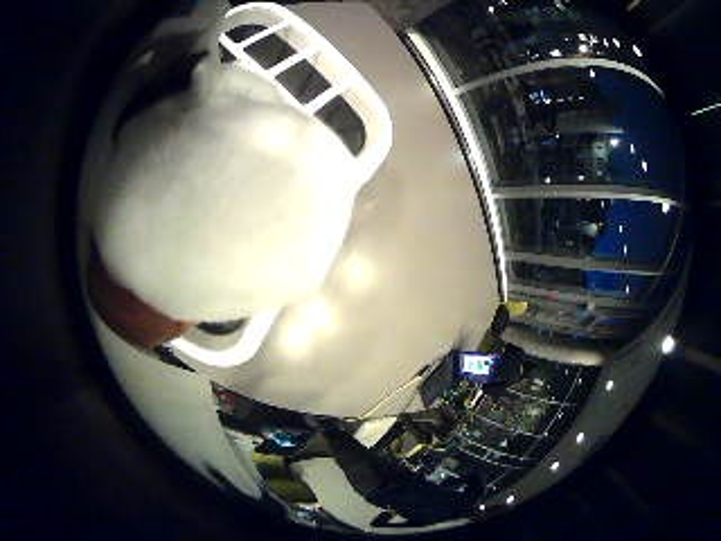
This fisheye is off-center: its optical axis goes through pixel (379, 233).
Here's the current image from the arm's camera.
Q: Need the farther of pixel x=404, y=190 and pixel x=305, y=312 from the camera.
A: pixel x=404, y=190
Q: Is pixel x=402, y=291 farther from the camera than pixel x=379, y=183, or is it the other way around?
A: pixel x=402, y=291
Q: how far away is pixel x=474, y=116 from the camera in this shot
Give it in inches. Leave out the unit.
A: 60.2
